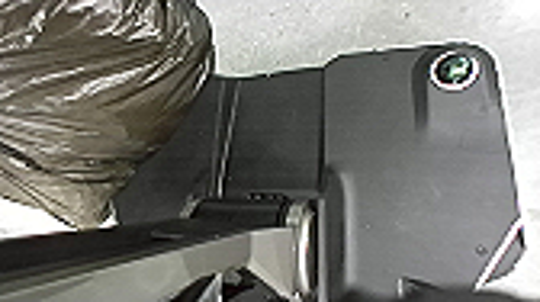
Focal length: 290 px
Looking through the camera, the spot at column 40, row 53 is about 0.25 m away.
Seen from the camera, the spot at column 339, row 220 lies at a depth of 0.39 m.
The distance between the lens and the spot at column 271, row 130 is 0.51 m.
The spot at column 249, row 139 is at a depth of 0.52 m.
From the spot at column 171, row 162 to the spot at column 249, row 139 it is 0.15 m.
